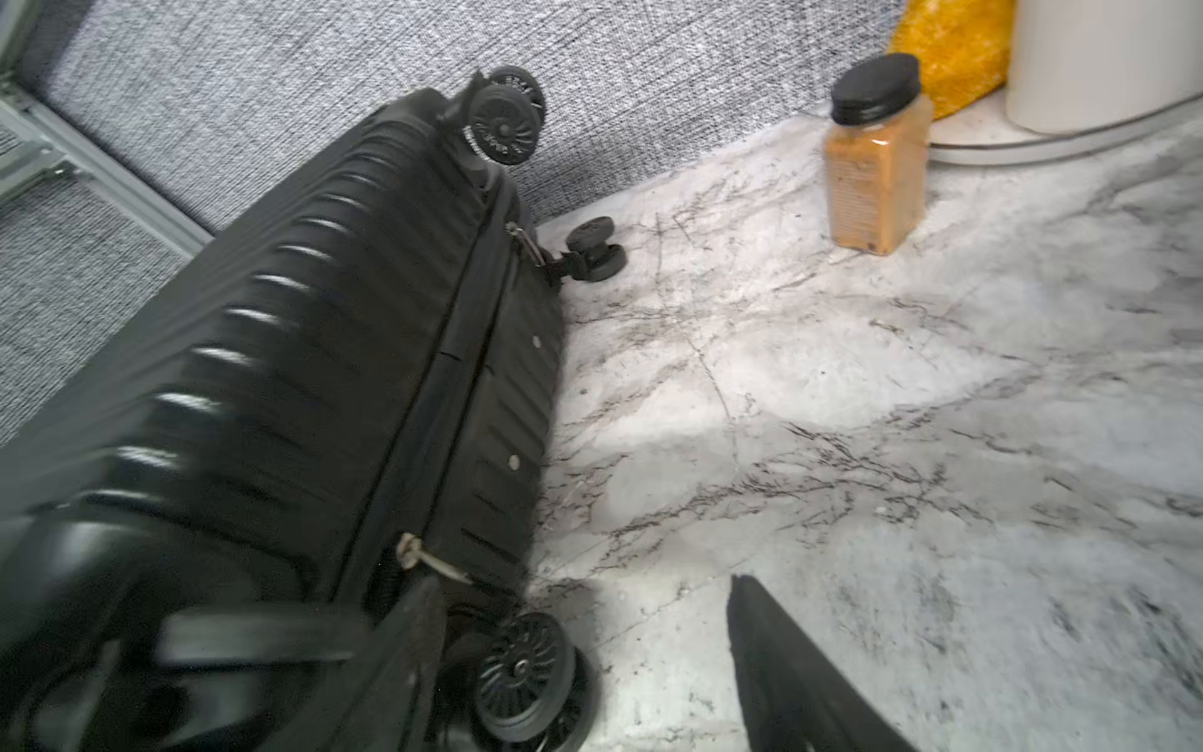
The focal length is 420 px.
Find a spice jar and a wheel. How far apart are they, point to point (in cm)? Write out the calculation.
Spice jar: pixel (874, 170), depth: about 24.8 cm
Wheel: pixel (520, 670), depth: about 21.2 cm
Offset across the image: about 32.3 cm
Depth offset = 24.8 - 21.2 = 3.6 cm
Distance = sqrt(offset across the image^2 + depth offset^2) = sqrt(32.3^2 + 3.6^2) = 32.5 cm
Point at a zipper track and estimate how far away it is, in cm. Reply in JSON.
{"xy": [450, 365], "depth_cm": 24.3}
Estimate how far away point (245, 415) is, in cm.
16.3
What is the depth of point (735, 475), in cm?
25.9
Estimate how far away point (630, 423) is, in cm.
31.9
